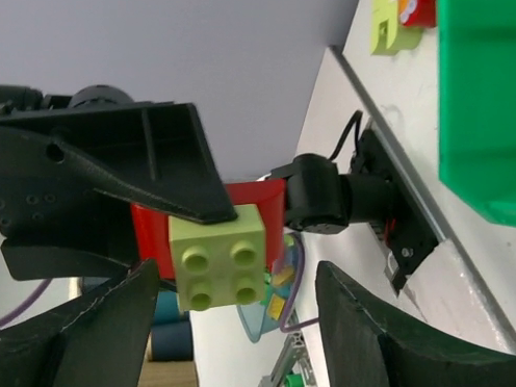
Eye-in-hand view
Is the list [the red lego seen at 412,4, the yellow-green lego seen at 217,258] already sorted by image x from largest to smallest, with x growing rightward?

yes

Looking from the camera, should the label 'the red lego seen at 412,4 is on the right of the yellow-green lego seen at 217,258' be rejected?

no

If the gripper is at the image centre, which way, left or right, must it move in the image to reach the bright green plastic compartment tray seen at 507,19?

right

